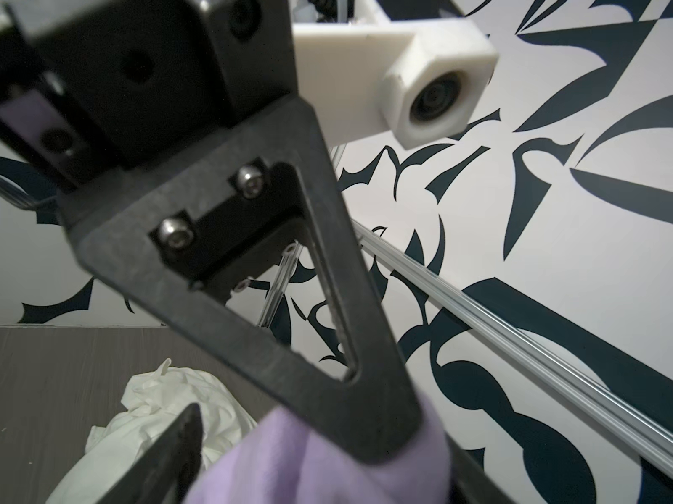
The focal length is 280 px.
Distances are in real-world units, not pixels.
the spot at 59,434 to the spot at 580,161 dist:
83.6 cm
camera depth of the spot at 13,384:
40.4 cm
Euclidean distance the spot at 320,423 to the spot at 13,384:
65.6 cm
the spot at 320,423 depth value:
5.8 cm
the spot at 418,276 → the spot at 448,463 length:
48.2 cm
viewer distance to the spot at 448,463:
6.9 cm
